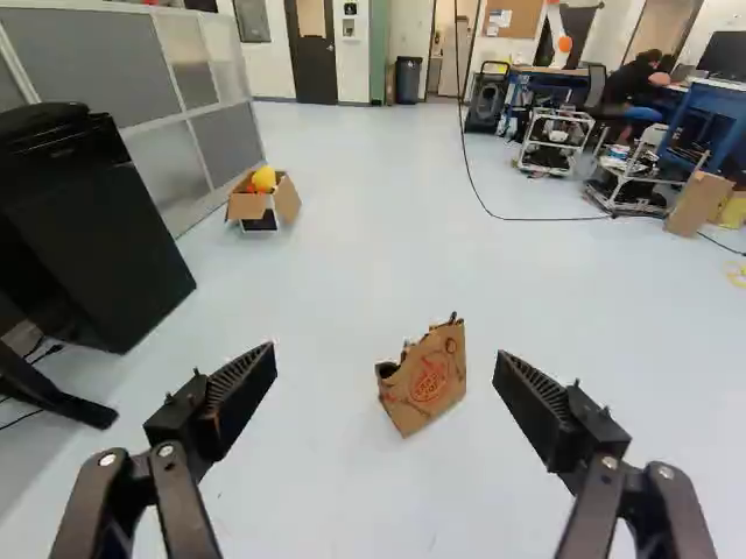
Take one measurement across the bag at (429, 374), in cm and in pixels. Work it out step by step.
Actual span ~ 32.7 cm
Edges: (383, 405), (464, 351)
Span in pixels = sqrt((464 - 383)**2 + (405 - 351)**2) = 97 px
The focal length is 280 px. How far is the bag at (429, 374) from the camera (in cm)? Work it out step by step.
Depth = focal length * actual span / span in pixels = 280 * 32.7 / 97 = 94.4 cm
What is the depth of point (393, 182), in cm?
267.5
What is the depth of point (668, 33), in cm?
474.8
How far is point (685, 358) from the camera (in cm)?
120.0
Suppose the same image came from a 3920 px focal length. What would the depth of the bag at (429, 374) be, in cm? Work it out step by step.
Depth = focal length * actual span / span in pixels = 3920 * 32.7 / 97 = 1321.5 cm
